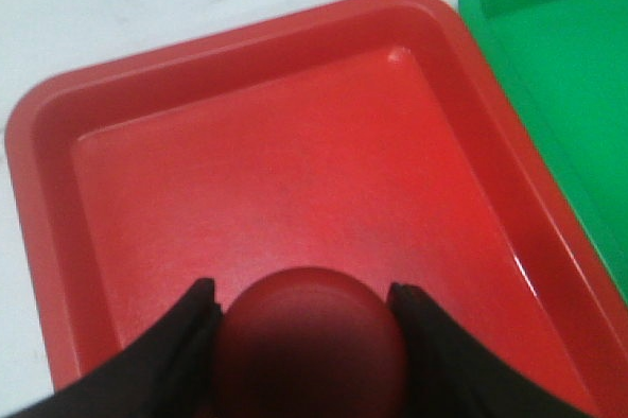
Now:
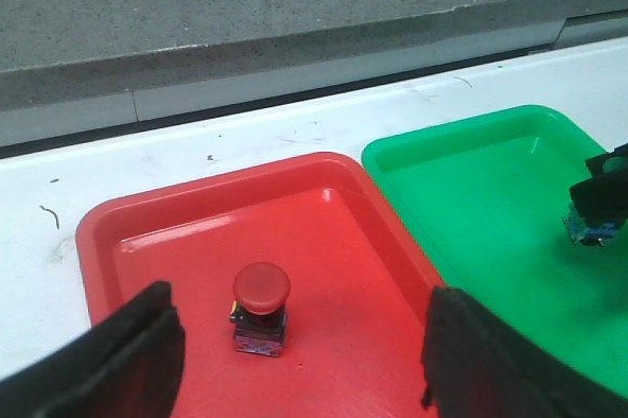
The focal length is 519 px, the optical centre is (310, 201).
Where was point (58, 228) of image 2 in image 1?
out of view
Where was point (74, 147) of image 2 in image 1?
out of view
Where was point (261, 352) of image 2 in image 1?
hidden
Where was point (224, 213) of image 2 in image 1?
[239, 90]
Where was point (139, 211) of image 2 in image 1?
[105, 91]
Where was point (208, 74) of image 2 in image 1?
out of view
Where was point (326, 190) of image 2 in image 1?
[396, 50]
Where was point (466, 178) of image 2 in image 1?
[617, 30]
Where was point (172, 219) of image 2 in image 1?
[159, 100]
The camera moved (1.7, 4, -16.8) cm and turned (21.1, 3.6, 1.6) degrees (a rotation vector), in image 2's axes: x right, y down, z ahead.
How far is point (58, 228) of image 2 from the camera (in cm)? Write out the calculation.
Same point in image 1: out of view, so can't triangulate
Estimated depth ≈ 46.1 cm
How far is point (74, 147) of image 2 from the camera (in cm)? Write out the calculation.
Same point in image 1: out of view, so can't triangulate
Estimated depth ≈ 53.3 cm
